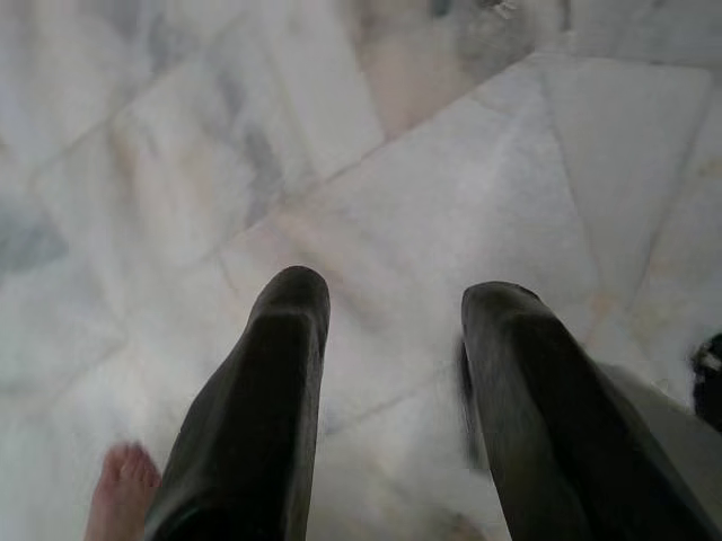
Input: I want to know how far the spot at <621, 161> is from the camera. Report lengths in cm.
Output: ~60.0 cm.
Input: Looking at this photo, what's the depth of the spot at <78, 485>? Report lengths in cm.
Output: ~73.8 cm.
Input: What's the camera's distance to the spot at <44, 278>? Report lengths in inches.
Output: ~29.3 in.
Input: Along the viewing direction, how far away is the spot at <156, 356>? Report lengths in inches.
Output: ~27.6 in.
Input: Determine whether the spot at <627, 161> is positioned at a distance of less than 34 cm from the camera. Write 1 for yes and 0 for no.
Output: 0
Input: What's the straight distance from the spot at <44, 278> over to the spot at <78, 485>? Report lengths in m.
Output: ~0.341 m.
